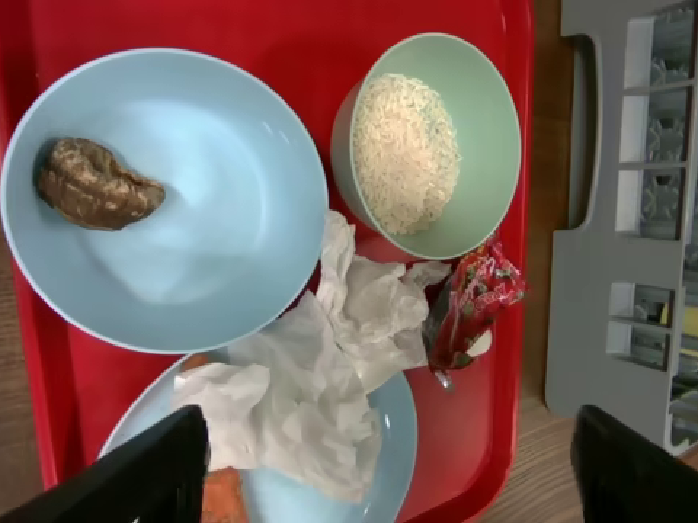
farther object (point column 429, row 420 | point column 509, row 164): Point column 429, row 420
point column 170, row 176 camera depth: 23.0 cm
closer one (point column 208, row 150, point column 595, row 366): Point column 208, row 150
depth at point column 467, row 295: 33.0 cm
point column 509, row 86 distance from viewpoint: 32.8 cm
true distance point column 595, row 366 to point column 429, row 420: 14.4 cm
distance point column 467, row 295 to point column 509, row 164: 9.7 cm
